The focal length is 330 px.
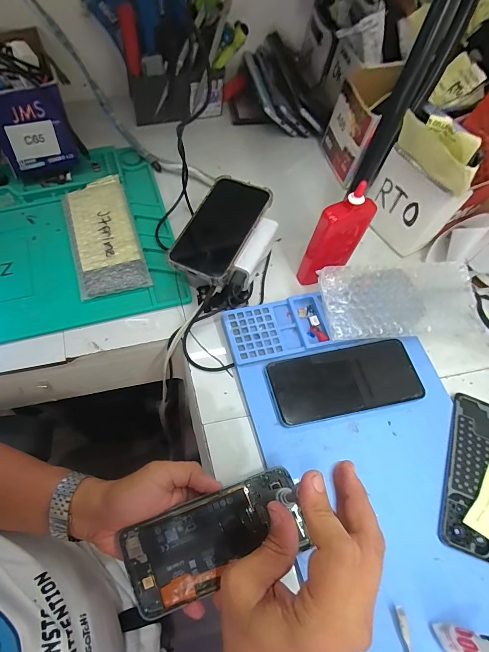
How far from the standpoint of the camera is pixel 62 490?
0.875ft

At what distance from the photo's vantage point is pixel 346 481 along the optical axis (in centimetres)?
22.5

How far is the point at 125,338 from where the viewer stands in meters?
0.386

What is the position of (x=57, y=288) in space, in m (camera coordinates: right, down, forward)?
(-0.239, -0.042, 0.404)

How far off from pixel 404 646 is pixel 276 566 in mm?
169

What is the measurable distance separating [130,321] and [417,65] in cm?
33.4

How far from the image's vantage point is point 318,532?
0.175 metres

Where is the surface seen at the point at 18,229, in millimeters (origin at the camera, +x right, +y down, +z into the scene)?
(-317, -126, 452)

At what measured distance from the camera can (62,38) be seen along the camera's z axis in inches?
17.93

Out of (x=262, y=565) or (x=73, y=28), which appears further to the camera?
(x=73, y=28)

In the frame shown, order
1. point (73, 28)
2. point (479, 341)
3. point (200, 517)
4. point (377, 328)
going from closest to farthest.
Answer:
point (200, 517)
point (377, 328)
point (479, 341)
point (73, 28)

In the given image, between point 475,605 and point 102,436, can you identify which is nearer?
point 475,605

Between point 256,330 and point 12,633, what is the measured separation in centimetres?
37.9

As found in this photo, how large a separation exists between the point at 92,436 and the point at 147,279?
0.393 meters

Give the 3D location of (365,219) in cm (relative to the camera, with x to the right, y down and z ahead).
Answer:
(11.9, -10.0, 41.3)

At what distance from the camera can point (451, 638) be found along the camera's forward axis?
0.254m

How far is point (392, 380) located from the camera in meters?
0.398

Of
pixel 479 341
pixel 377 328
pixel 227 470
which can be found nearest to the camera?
pixel 227 470

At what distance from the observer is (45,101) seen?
0.444 metres

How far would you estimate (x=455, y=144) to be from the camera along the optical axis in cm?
39.9

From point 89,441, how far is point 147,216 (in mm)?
442

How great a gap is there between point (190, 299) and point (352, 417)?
9.13 inches

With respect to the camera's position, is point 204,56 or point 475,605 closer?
point 475,605
